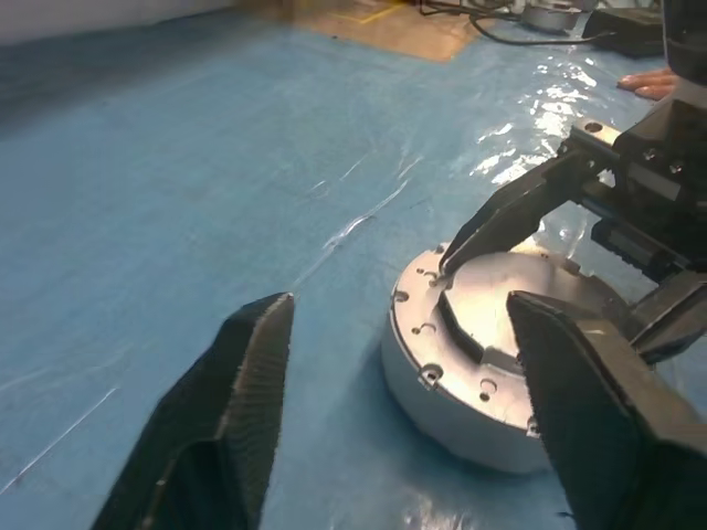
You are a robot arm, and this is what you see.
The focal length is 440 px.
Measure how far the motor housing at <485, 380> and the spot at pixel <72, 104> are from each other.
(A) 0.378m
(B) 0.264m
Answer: A
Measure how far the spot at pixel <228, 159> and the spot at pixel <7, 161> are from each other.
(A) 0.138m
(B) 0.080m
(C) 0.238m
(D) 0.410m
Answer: A
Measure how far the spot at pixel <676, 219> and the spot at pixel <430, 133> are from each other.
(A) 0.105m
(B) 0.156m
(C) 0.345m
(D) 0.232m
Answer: D
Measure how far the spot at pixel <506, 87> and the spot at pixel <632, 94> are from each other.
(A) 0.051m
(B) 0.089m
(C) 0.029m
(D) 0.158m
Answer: D
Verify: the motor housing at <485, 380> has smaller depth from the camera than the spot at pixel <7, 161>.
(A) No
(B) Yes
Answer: B
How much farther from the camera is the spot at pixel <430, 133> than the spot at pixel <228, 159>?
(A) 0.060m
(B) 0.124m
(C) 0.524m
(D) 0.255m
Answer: A
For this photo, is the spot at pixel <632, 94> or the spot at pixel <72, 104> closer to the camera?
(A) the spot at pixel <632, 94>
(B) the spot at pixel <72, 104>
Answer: B
